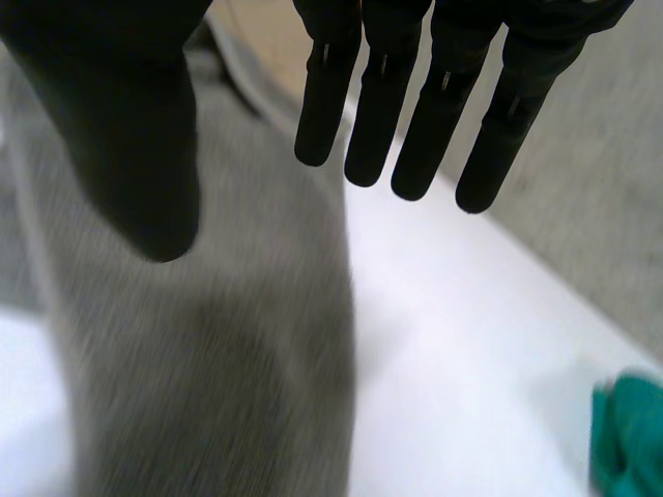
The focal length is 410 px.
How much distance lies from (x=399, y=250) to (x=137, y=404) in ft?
0.937

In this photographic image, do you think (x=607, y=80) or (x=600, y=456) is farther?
(x=607, y=80)

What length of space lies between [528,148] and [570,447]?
0.452m

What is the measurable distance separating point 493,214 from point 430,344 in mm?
422

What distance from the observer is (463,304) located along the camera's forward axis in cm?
40.2

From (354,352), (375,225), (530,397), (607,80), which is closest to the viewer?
(354,352)

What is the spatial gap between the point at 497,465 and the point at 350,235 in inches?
8.39

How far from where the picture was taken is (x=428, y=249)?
1.489 feet

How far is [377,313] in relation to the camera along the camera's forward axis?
32.1 cm

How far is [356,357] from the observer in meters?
0.274

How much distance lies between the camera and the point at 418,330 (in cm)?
33.1

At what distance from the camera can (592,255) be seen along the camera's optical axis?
60.9 centimetres

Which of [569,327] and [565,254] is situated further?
[565,254]

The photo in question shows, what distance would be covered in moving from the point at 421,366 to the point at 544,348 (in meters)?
0.201

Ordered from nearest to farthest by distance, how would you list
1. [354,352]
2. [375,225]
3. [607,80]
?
[354,352] → [375,225] → [607,80]

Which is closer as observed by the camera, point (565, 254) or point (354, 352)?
point (354, 352)

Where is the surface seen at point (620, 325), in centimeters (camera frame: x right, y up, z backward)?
(43.8, -12.1, -60.7)

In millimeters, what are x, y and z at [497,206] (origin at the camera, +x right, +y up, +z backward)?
(280, 64, -671)

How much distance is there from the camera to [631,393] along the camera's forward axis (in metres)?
0.369

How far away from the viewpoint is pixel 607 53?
1.802 feet

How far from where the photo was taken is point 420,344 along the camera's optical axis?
1.045ft

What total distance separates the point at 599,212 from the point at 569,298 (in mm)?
133

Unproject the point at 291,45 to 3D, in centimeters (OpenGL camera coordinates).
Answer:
(-5.5, 30.4, -61.7)
